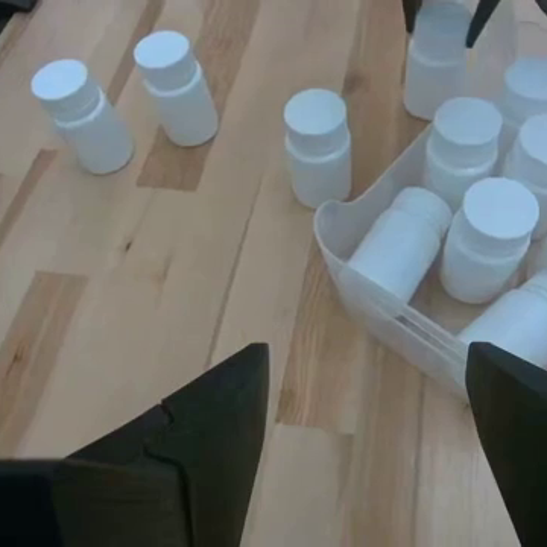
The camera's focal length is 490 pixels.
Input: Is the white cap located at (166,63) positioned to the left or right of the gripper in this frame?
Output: left
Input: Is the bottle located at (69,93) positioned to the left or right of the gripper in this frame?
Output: left
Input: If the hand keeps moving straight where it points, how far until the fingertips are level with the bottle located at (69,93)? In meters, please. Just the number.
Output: 0.223
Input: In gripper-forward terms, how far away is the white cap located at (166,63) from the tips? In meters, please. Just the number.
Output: 0.236
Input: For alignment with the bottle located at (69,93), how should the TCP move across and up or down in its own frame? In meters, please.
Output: left 0.166, up 0.055
